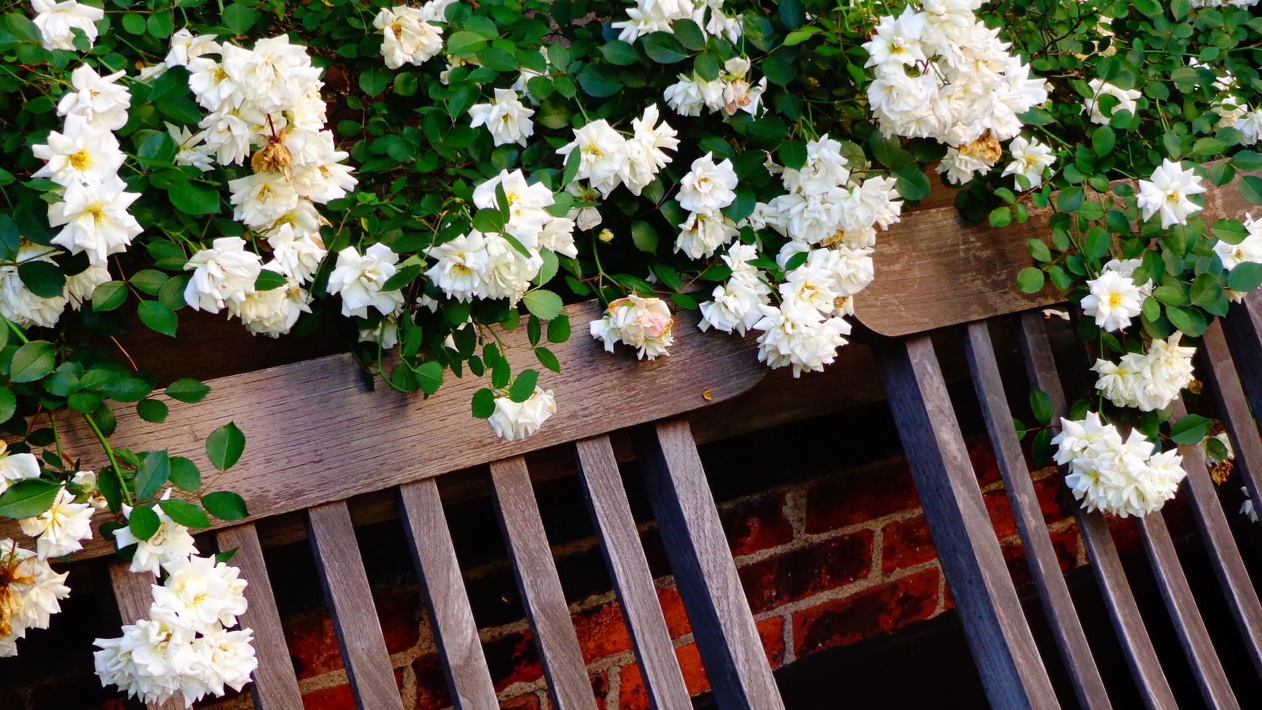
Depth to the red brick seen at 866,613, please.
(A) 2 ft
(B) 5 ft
B
